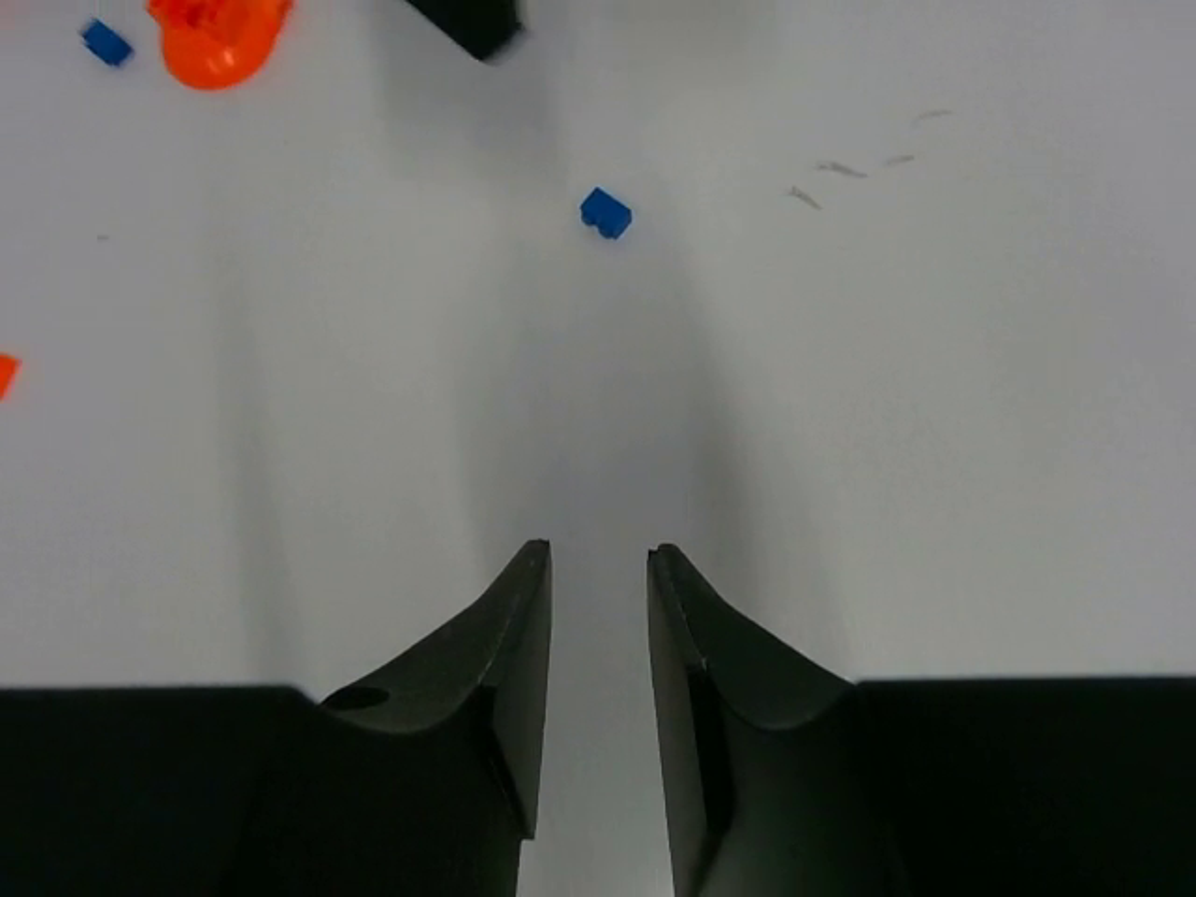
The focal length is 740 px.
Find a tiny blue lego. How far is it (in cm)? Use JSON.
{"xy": [604, 213], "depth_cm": 25.6}
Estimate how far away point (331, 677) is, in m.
0.234
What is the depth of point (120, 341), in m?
0.264
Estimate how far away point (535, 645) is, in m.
0.113
